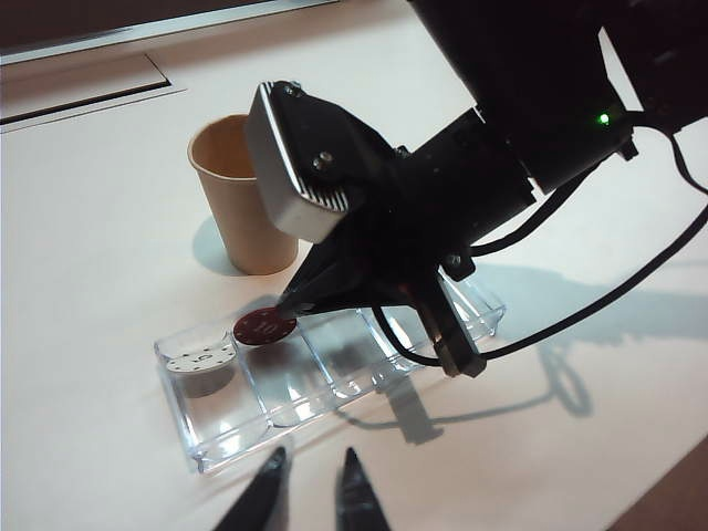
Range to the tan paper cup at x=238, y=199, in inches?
The tan paper cup at x=238, y=199 sits about 11.9 in away.
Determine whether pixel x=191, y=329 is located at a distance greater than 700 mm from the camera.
nope
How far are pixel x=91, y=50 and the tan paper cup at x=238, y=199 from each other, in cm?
44.5 cm or so.
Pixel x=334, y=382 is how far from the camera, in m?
0.301 m.
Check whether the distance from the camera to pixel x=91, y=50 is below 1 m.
yep
